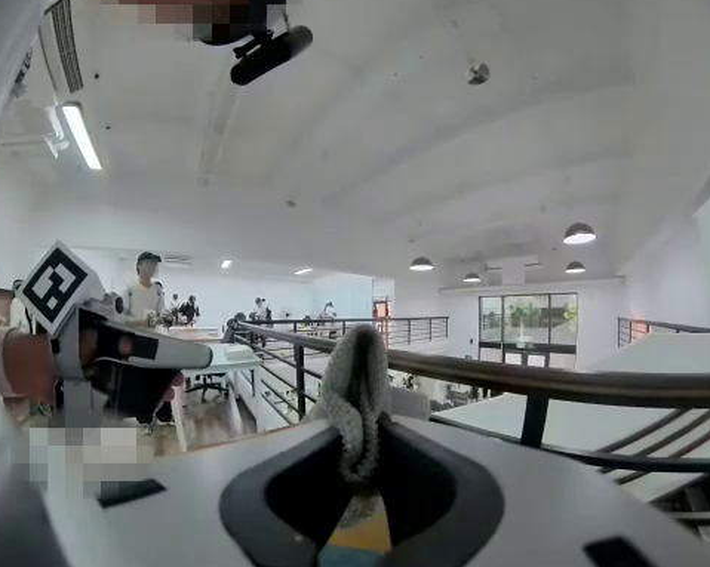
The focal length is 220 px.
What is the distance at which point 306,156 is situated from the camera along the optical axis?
3.193 metres

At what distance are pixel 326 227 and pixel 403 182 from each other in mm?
1676

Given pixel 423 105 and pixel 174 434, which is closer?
pixel 174 434

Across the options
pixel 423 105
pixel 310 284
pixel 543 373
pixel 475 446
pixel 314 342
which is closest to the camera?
pixel 475 446

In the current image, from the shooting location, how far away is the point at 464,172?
325.8 cm

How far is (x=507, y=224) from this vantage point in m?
4.037

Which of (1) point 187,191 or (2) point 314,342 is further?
(1) point 187,191

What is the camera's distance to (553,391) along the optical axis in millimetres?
402

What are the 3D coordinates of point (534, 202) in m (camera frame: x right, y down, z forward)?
(3.279, -1.590, 3.411)

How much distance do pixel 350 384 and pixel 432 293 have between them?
21.058ft

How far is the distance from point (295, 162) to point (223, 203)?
1.442m

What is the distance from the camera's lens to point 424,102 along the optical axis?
2.272m

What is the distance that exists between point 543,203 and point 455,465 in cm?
504.0

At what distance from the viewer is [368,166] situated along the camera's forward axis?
11.250ft

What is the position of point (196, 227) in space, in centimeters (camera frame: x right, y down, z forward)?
(-271.4, -101.4, 342.6)

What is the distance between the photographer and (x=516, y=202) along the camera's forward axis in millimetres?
3542

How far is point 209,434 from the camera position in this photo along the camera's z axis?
1.743 m

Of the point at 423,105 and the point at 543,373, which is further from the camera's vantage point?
the point at 423,105

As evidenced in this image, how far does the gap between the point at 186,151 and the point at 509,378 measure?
4084mm

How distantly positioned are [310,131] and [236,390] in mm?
3661

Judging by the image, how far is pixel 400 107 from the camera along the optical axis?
2.375 m

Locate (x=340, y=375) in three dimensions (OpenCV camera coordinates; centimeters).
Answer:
(-0.7, 4.0, 9.3)

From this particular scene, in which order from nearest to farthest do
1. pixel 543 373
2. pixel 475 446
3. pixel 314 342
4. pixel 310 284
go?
pixel 475 446, pixel 543 373, pixel 314 342, pixel 310 284
